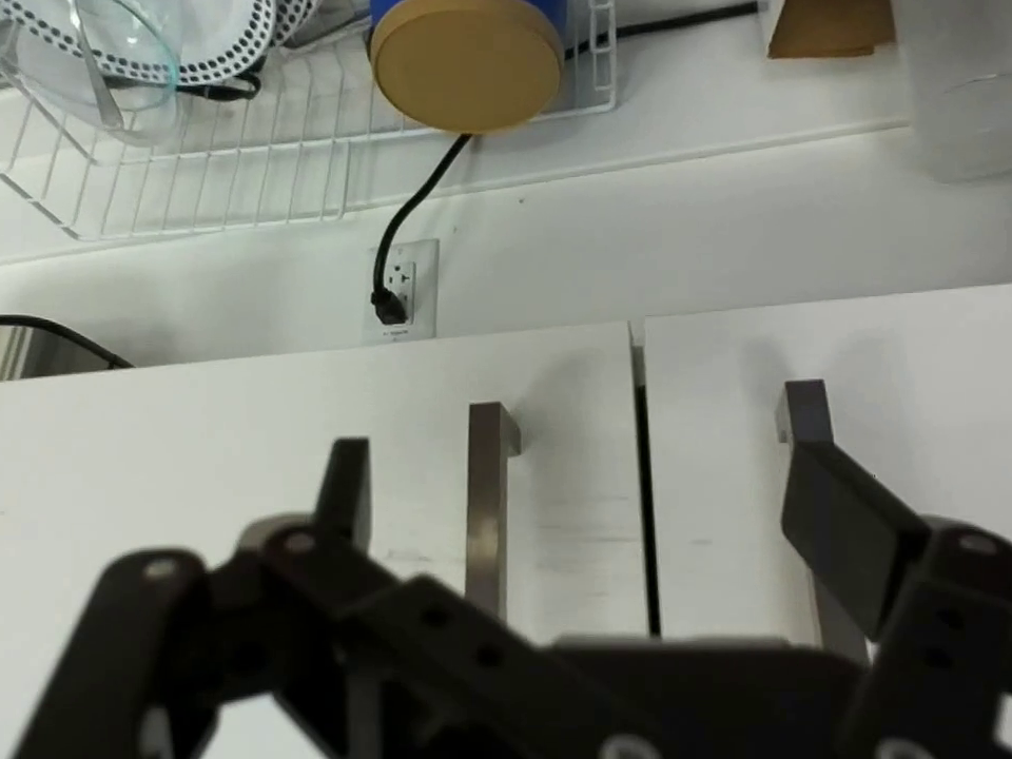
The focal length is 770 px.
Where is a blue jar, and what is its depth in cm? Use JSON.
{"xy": [467, 64], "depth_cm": 60.6}
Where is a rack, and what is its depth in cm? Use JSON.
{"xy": [216, 150], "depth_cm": 87.2}
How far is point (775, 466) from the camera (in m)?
0.28
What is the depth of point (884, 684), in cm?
7.8
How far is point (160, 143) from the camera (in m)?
0.85
